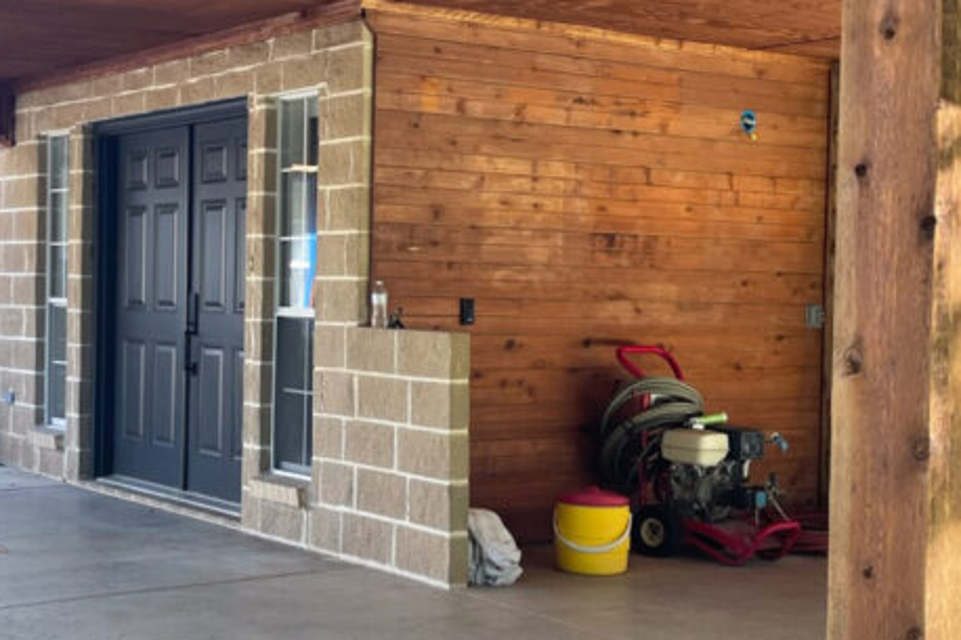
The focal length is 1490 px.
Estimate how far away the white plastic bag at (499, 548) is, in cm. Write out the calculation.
Endpoints: (491, 510), (491, 588)
Real size ≈ 34.4 cm
Size in the image = 588 − 510 = 78 px
Depth = focal length × real size ÷ size in the image = 1490 × 34.4 ÷ 78 = 657.1 cm
